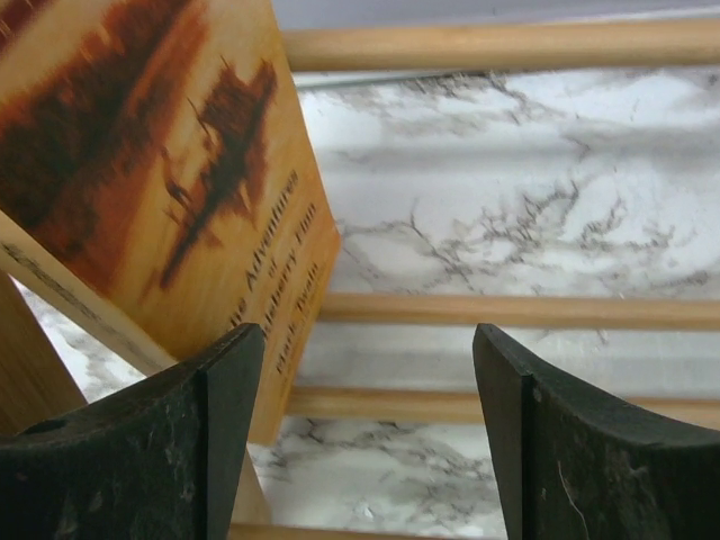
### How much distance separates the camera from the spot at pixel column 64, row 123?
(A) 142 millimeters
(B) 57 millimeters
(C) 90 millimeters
C

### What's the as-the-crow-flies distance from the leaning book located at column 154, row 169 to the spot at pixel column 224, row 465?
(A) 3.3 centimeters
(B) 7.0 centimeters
B

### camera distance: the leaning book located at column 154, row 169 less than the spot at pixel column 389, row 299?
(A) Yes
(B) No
A

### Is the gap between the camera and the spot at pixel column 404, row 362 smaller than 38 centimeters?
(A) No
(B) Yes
B

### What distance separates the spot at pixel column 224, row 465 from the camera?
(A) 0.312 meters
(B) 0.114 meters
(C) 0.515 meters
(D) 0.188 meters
B

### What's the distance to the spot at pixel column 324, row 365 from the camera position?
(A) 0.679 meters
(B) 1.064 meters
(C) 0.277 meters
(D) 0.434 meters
C

